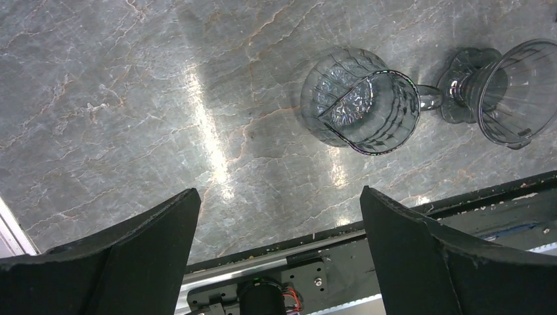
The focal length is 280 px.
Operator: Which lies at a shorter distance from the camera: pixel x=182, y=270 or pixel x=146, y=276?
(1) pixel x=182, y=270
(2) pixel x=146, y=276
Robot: (2) pixel x=146, y=276
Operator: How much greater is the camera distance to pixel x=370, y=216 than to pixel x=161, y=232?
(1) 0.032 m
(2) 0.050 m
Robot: (1) 0.032 m
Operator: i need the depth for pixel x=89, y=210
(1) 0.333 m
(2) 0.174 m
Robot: (1) 0.333 m
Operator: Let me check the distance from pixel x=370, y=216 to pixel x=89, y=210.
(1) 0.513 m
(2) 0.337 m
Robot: (2) 0.337 m
